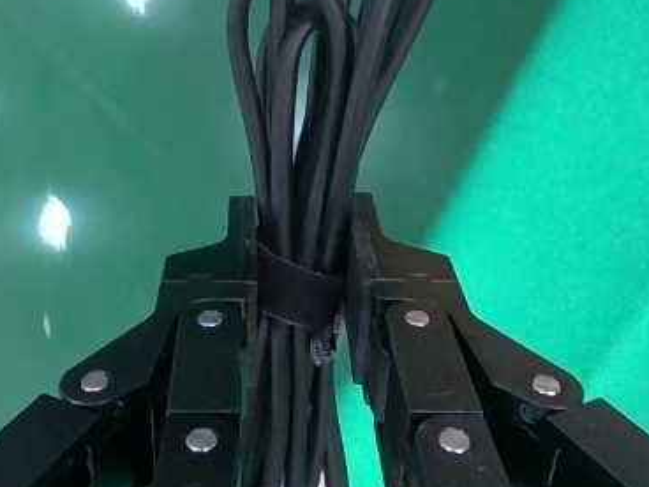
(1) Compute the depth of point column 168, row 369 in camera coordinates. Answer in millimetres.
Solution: Approximately 114 millimetres.
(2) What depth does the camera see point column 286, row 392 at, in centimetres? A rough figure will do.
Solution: 15 centimetres from the camera.
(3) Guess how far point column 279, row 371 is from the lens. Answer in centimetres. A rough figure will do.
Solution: Maybe 15 centimetres.
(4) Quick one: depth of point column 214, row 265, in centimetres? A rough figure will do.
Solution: Around 14 centimetres.
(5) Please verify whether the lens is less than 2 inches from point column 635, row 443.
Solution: no
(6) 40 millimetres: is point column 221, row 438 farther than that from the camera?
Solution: yes
